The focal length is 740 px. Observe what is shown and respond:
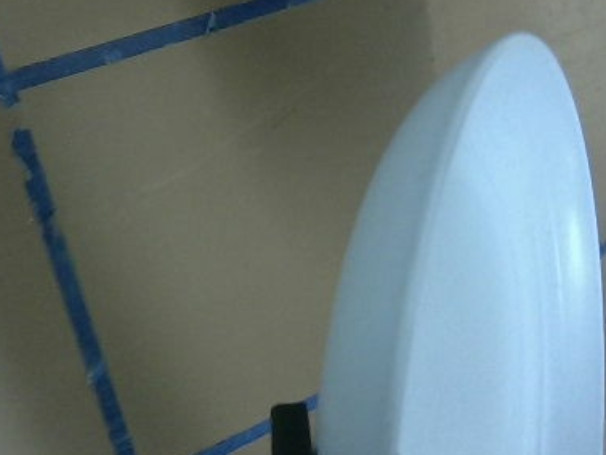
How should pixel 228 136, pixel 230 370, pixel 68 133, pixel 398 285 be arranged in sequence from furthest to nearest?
pixel 230 370, pixel 228 136, pixel 68 133, pixel 398 285

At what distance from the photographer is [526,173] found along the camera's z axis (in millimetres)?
218

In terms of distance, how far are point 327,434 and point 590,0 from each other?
389mm

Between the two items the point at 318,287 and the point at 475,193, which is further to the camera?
the point at 318,287

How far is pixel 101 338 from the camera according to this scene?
353 mm

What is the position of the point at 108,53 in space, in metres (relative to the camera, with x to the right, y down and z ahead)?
(-0.085, -0.076, 0.317)

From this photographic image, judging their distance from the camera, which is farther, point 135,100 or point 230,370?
point 230,370

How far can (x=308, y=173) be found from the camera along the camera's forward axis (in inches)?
14.99

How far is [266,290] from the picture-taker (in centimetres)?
38.9

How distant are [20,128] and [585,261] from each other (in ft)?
0.744

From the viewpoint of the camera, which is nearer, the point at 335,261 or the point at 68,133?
the point at 68,133

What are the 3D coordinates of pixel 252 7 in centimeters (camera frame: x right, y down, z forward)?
(-2.4, -10.3, 34.1)

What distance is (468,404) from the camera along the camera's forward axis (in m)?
0.216

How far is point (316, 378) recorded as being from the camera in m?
0.420

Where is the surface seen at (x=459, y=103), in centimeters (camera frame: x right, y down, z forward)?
(2.9, -2.3, 13.9)

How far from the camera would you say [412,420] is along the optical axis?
0.638ft

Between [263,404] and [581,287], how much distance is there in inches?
8.39

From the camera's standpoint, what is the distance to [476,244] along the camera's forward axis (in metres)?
0.206

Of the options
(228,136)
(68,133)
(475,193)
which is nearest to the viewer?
(475,193)

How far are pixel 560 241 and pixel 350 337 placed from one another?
0.133m

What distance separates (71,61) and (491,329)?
20.5 centimetres

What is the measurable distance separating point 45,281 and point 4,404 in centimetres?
6.1

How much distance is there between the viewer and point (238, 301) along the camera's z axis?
0.383m
